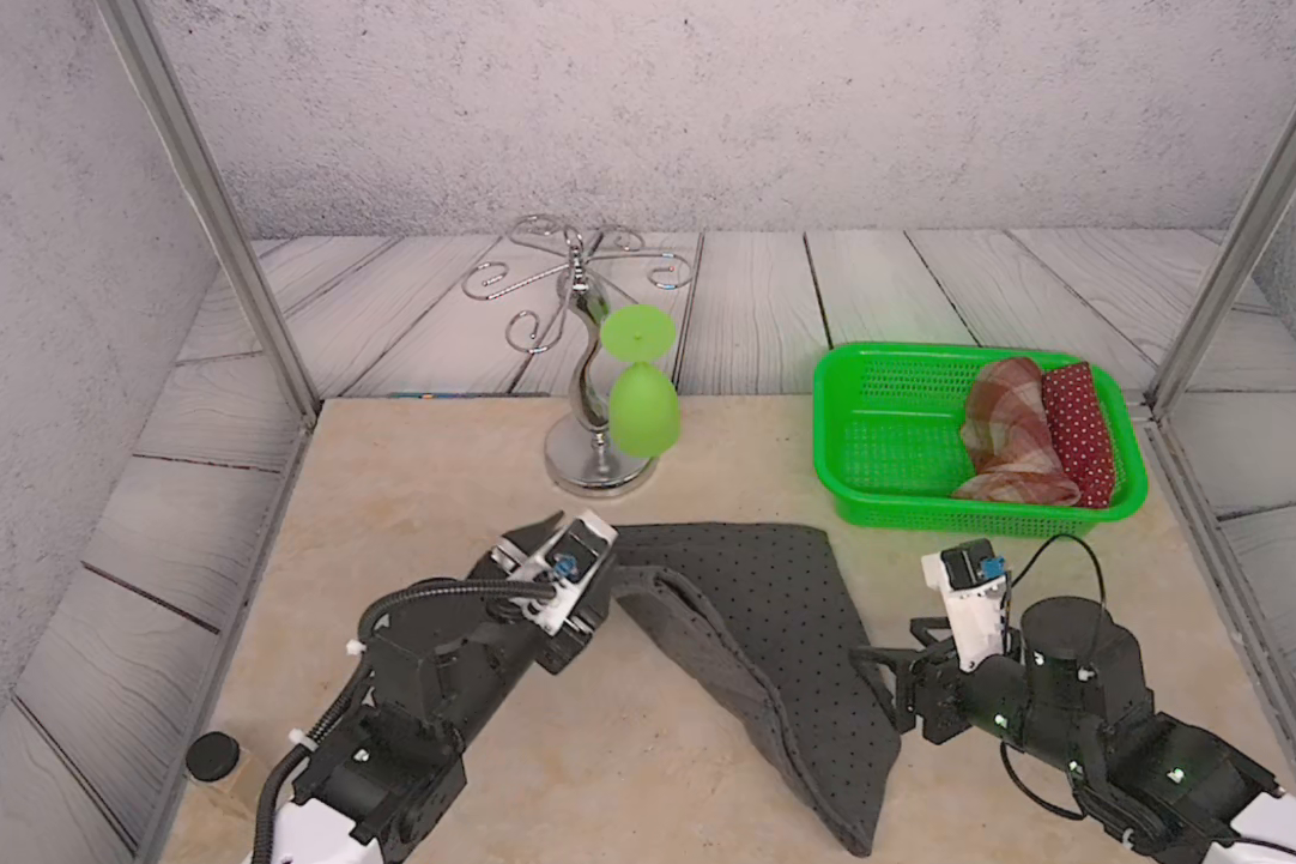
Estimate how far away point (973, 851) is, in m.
0.854
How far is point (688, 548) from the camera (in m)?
1.051
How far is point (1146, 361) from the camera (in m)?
1.229
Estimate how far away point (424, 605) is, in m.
0.563
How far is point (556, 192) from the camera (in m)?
1.044
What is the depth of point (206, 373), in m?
1.034
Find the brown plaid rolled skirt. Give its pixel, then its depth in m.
(1007, 432), 1.062 m
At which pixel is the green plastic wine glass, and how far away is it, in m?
(643, 416), 1.003 m
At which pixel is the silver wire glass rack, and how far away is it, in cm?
(582, 460), 116.7 cm
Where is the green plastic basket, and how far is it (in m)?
(889, 418), 1.202 m
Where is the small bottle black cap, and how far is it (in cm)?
(212, 755), 81.1 cm
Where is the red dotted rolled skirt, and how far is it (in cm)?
(1077, 430), 107.1 cm
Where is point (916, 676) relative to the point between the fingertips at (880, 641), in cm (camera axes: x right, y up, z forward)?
0.7, -0.8, -9.4
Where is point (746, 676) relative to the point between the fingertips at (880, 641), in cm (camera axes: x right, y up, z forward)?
-11.3, -3.4, 1.9
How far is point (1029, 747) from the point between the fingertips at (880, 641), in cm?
16.2
